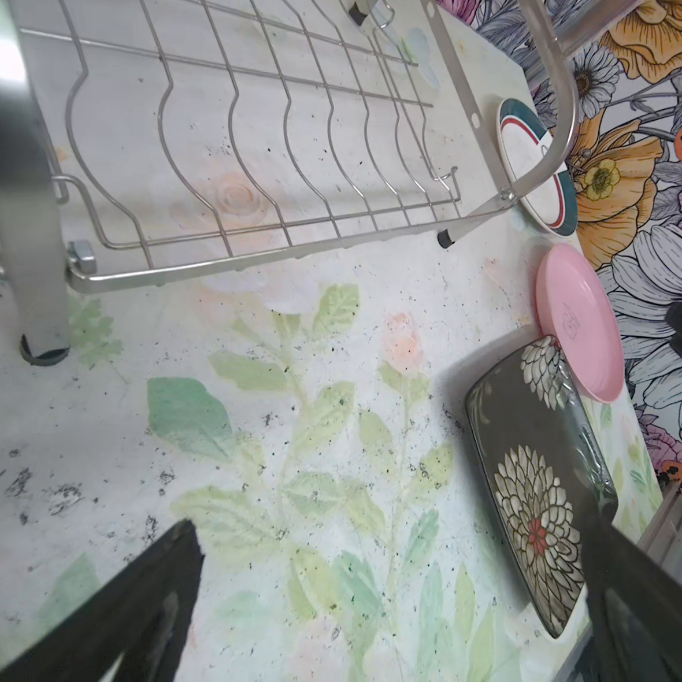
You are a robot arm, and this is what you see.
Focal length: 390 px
Measured sideways from the fingers, the position of the dish rack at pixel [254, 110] is 9.9 cm to the left.
Moving straight along its axis, the tool tip reaches the level of the dish rack after 24.5 cm.
To line the gripper up with the dish rack in its own frame, it must move 9.0 cm up.
